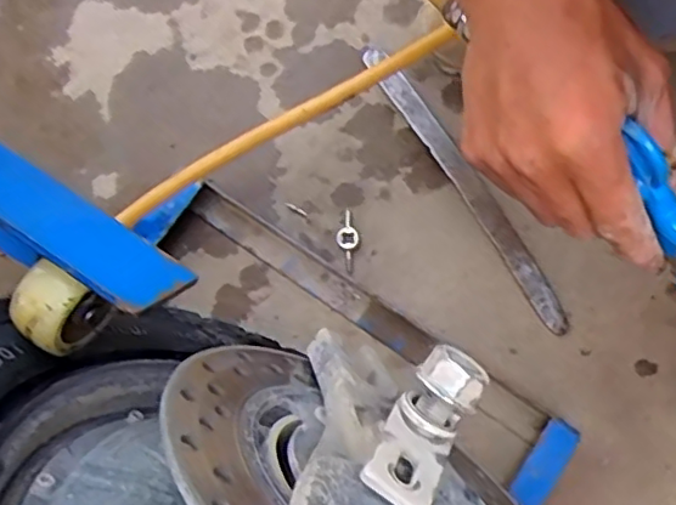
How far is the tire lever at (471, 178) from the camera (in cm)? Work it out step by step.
Endpoints: (372, 47), (567, 330)
Actual span: about 27.4 cm
Apparent span = sqrt((567 - 372)^2 + (330 - 47)^2) = 344 px
Focal length: about 680 px
Depth = focal length * actual span / apparent span = 680 * 27.4 / 344 = 54.2 cm
